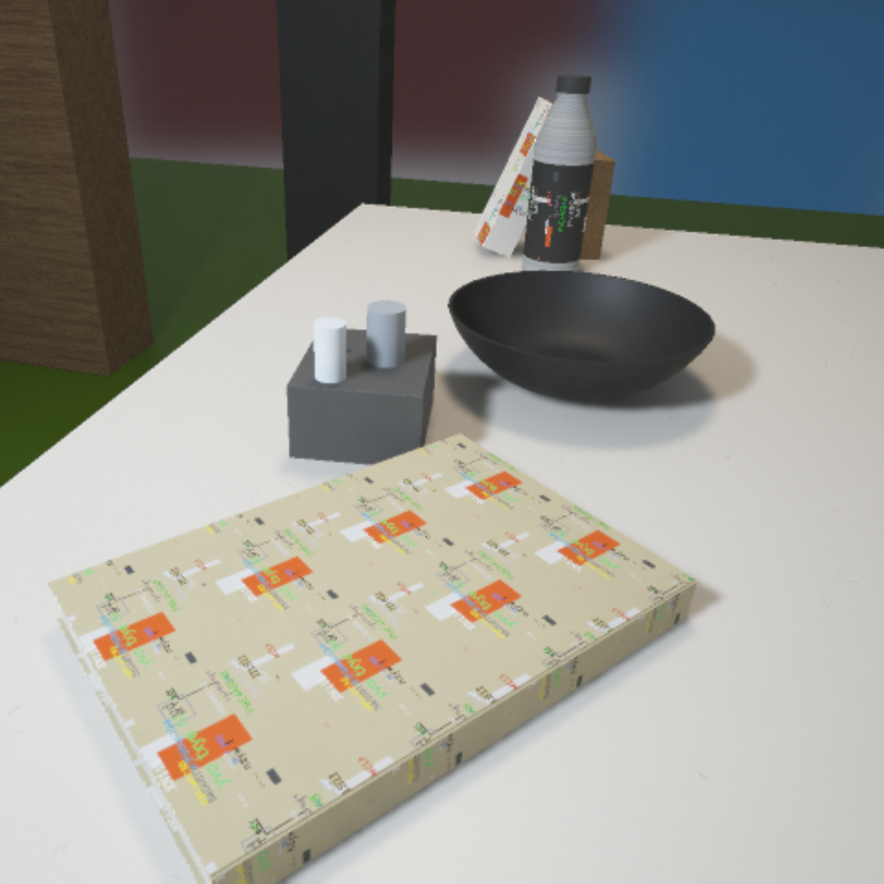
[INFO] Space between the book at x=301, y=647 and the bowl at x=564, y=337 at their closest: 71 mm
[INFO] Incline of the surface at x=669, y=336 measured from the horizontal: 50°
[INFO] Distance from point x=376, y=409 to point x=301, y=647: 170 mm
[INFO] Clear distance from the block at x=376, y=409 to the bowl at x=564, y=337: 19 mm
